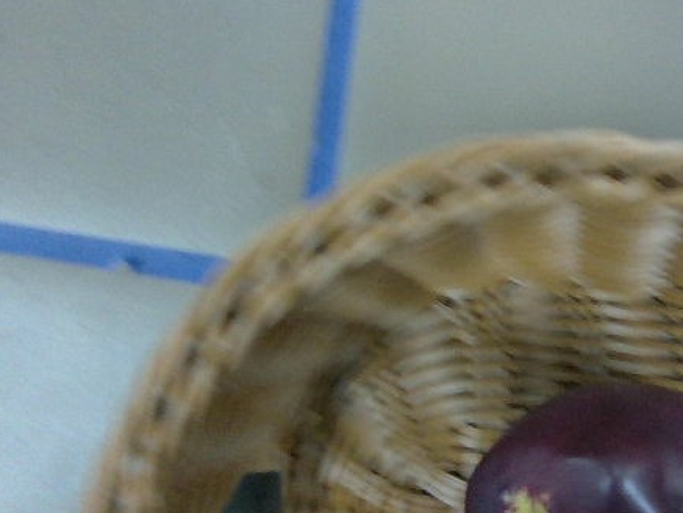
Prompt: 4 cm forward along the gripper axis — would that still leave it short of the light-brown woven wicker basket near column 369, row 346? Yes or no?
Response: yes

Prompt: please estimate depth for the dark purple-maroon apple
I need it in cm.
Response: 15.3

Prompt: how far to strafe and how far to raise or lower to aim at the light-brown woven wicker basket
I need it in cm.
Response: left 3.4, then up 1.4

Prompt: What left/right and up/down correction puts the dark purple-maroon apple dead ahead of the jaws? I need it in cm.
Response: right 2.0, then down 0.0

